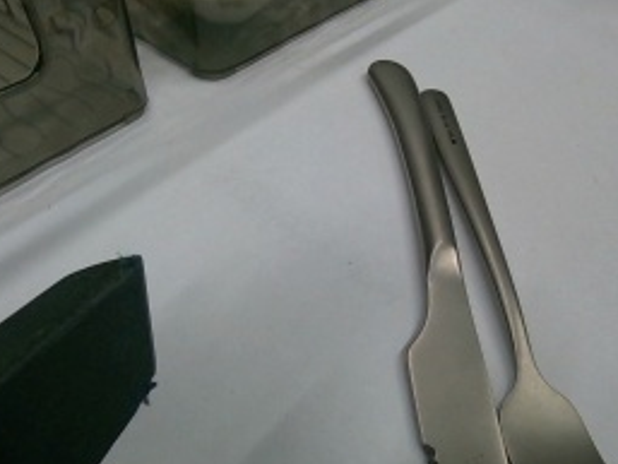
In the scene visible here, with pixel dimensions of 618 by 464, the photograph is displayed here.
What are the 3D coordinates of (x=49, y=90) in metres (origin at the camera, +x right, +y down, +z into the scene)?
(-0.079, -0.044, 0.167)

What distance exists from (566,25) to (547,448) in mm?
235

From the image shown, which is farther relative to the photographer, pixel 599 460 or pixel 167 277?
pixel 167 277

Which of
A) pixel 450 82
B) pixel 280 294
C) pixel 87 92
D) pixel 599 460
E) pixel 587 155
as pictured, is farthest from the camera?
pixel 450 82

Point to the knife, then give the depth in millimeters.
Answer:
(458, 395), 131 millimeters

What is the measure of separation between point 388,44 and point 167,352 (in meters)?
0.18

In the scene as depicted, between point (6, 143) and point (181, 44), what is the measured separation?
0.08 meters

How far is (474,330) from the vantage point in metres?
0.14

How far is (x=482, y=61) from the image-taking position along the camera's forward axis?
23.9 centimetres

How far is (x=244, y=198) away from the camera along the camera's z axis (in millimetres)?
177

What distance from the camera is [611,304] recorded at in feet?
0.50

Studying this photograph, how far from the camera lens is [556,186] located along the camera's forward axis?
0.611 feet

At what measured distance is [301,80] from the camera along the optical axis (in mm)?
223

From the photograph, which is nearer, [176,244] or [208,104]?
[176,244]

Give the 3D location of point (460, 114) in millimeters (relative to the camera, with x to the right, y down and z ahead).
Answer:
(63, -49, 212)

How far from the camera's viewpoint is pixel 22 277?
15.4cm

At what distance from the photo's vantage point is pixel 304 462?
0.12m

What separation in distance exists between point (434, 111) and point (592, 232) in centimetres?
7.7
